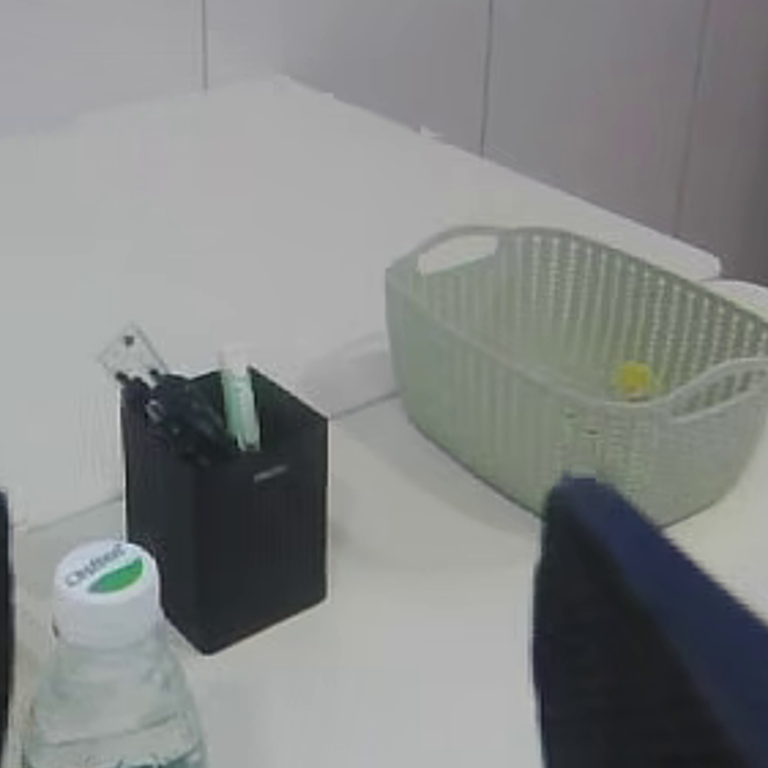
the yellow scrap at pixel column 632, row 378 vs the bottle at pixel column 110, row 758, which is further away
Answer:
Looks like the yellow scrap.
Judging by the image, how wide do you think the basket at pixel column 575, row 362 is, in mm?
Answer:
It's about 214mm across.
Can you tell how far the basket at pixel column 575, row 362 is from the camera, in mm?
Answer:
About 856mm from the camera.
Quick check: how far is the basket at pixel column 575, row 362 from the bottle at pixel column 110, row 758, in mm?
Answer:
Straight line: 515mm.
